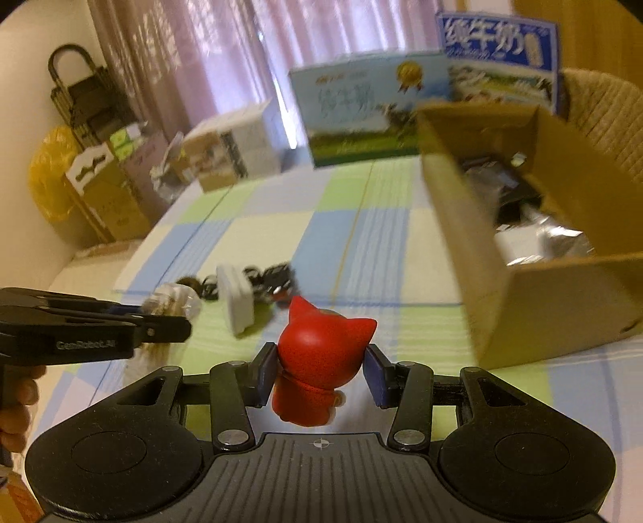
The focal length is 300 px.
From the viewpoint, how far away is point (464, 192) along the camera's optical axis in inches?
8.26

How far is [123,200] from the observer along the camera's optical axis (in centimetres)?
100.8

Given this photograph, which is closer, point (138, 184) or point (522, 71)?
point (522, 71)

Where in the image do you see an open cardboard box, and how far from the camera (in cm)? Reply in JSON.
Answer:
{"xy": [523, 306], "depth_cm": 16.4}

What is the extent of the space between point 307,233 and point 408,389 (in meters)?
0.363

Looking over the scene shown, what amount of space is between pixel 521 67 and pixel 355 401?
55.3 centimetres

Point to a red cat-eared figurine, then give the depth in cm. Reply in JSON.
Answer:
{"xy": [318, 354], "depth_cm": 12.6}

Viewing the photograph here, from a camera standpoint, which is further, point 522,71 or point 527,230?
point 522,71

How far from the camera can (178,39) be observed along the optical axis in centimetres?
107.5

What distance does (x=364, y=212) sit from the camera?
1.413ft

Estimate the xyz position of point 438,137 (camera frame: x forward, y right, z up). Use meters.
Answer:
(0.392, 0.178, 0.212)

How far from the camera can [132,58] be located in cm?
116.0

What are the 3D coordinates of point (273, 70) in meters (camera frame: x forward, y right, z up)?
(1.194, -0.230, 1.012)

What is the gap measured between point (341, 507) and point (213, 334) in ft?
1.068

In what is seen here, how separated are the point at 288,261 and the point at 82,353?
0.299 metres

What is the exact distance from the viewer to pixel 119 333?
12.9cm

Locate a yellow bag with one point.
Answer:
(52, 173)

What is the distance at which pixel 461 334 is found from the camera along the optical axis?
0.867 feet

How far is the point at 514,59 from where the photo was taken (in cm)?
31.8

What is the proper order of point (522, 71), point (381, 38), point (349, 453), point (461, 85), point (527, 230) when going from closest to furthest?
point (349, 453)
point (527, 230)
point (522, 71)
point (461, 85)
point (381, 38)
